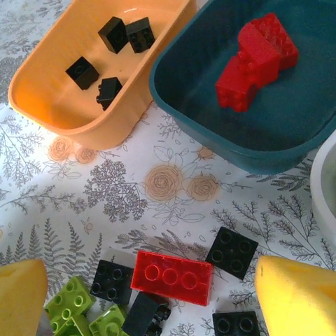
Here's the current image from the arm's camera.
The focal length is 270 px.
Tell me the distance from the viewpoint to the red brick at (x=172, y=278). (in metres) 0.224 meters.
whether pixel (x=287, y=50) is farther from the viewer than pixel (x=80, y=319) Yes.
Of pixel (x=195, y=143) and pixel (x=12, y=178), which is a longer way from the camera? Pixel (x=12, y=178).
